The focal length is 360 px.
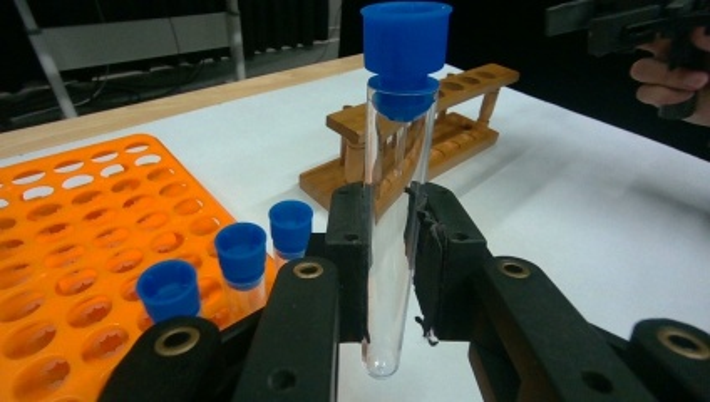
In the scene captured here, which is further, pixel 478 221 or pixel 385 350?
pixel 478 221

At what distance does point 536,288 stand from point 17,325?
0.208 m

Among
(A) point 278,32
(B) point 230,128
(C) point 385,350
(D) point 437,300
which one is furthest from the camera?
(A) point 278,32

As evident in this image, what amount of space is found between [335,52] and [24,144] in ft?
7.969

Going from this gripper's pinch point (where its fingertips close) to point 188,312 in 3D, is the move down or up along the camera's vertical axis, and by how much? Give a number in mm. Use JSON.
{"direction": "down", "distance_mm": 25}

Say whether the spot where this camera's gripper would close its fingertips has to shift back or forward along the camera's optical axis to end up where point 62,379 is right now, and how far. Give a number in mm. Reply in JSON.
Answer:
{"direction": "forward", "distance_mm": 33}

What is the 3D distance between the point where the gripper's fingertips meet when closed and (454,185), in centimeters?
26.6

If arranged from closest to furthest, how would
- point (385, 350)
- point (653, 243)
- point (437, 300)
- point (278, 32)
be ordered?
point (437, 300) → point (385, 350) → point (653, 243) → point (278, 32)

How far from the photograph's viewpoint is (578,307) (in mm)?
258

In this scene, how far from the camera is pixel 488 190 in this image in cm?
36.1

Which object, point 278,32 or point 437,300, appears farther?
point 278,32

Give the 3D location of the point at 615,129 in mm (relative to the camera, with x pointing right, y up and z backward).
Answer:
(361, 100, -500)

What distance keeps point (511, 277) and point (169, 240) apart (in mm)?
197

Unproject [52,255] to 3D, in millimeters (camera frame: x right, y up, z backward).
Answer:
(-162, -29, -193)

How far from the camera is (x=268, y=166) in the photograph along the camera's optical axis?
35.7 centimetres

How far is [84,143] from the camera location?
35.7cm

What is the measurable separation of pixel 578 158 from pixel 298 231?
16.43 inches

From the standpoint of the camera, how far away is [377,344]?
10.0 cm

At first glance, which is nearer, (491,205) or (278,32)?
(491,205)

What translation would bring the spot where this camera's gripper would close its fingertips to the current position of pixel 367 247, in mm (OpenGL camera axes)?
(-7, -3, 32)

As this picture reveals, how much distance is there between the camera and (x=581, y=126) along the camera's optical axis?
50.0cm

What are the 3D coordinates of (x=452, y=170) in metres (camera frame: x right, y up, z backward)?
(0.103, 0.033, -0.382)

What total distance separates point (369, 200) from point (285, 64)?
2.427m

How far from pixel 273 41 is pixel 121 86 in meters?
0.964

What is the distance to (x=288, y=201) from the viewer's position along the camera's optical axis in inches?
5.46

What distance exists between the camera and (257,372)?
49 millimetres

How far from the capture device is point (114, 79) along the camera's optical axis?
1.907 metres
